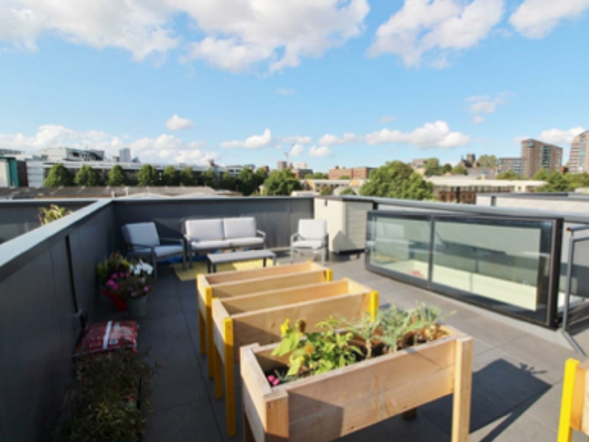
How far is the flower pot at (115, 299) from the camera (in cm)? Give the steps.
Endpoints: (102, 287), (124, 311)
Actual span ≈ 36.7 cm
Apparent span = √((124 − 102)² + (311 − 287)²) = 33 px
Focal length ≈ 350 px
Distance from the camera = focal length × actual span ÷ apparent span = 350 × 36.7 ÷ 33 = 389.2 cm
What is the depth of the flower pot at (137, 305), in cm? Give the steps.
Endpoints: (137, 297), (137, 318)
Actual span ≈ 24.0 cm
Apparent span = 318 − 297 = 21 px
Distance from the camera = focal length × actual span ÷ apparent span = 350 × 24.0 ÷ 21 = 400.0 cm
